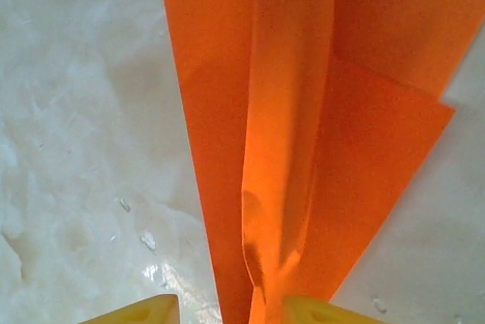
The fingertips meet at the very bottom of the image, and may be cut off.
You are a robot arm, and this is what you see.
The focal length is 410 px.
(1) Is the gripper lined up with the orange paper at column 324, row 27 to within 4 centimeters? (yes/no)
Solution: no
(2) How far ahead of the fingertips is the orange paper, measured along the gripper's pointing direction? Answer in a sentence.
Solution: Moving straight along its axis, the tool tip reaches the level of the orange paper after 4.6 centimeters.
